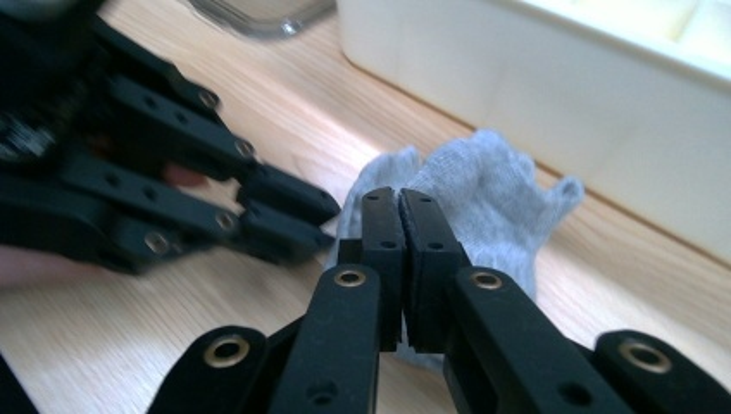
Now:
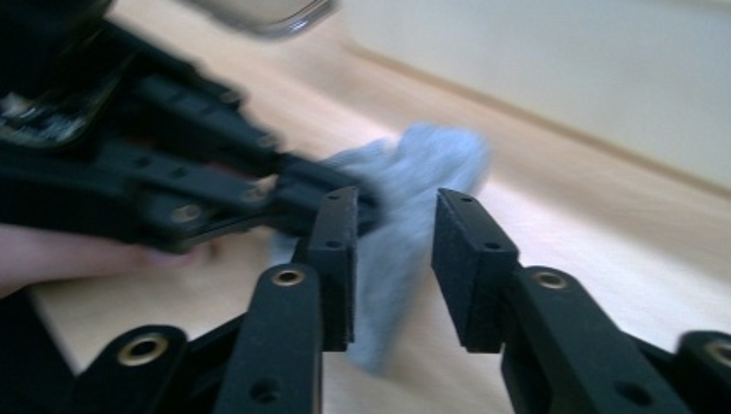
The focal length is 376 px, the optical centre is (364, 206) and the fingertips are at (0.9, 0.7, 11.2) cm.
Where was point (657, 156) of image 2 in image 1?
[637, 205]
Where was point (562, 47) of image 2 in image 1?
[565, 95]
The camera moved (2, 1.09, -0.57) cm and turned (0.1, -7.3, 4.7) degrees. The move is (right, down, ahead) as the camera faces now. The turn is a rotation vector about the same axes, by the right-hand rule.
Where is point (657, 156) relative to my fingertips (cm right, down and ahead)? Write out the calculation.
Match in image 1: (637, 205)
Lens distortion: small
Without the rotation = (637, 205) rotated by (-0.1, 7.3, -4.7) degrees = (717, 179)
Shift in x = 717 - 657 = 60 px
Pixels from centre = 717 - 364 = 353 px
Depth = (focal length × move right - pixels from centre × move ahead) / shift = (376 × 2 - 353 × (-0.57)) / 60 = (752 - (-201.21)) / 60 = 953.21 / 60 = 15.9 cm
Right of the camera = (x - centre x) × depth / focal length = (657 - 364) × 15.9 / 376 = 12.4 cm
Down from the camera = (y - centre y) × depth / focal length = (156 - 206) × 15.9 / 376 = -2.1 cm
Offset = (right, down, depth) - fingertips = (12.4, -2.1, 15.9) - (0.9, 0.7, 11.2) = (11.5, -2.8, 4.7) cm
Would closing now pinch that exact spot? no
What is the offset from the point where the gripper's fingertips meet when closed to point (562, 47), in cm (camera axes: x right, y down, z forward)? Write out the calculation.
Match in image 1: (565, 95)
Lens distortion: small
Without the rotation = (565, 95) rotated by (-0.1, 7.3, -4.7) degrees = (620, 67)
Shift in x = 620 - 562 = 58 px
Pixels from centre = 620 - 364 = 256 px
Depth = (focal length × move right - pixels from centre × move ahead) / shift = (376 × 2 - 256 × (-0.57)) / 58 = (752 - (-145.92)) / 58 = 897.92 / 58 = 15.5 cm
Right of the camera = (x - centre x) × depth / focal length = (562 - 364) × 15.5 / 376 = 8.2 cm
Down from the camera = (y - centre y) × depth / focal length = (47 - 206) × 15.5 / 376 = -6.6 cm
Offset = (right, down, depth) - fingertips = (8.2, -6.6, 15.5) - (0.9, 0.7, 11.2) = (7.3, -7.3, 4.3) cm
Would closing now pinch that exact spot? no
